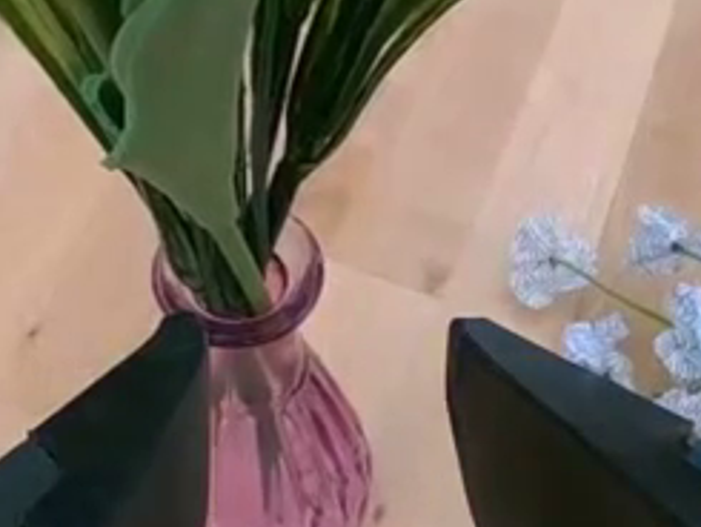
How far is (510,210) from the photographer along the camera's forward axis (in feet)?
1.221

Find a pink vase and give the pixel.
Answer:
[264,442]

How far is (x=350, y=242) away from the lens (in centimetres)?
36.0

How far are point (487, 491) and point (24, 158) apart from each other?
12.69 inches

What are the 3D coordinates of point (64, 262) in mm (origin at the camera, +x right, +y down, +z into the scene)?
(-111, -1, 349)

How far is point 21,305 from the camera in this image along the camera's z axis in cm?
33.9

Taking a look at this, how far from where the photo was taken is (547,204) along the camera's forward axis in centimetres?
37.5

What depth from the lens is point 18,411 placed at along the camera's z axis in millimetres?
318

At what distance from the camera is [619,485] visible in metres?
0.070

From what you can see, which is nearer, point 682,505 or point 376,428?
point 682,505

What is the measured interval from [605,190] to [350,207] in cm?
10.1

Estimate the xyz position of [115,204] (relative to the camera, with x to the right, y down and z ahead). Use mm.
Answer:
(-95, -24, 365)

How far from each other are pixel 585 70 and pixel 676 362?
171mm

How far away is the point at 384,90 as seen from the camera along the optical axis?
1.322 ft

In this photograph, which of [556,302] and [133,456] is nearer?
[133,456]

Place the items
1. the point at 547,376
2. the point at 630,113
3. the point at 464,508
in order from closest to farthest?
the point at 547,376, the point at 464,508, the point at 630,113

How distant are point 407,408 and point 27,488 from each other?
26.7 cm

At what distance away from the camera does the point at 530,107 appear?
40.0 centimetres
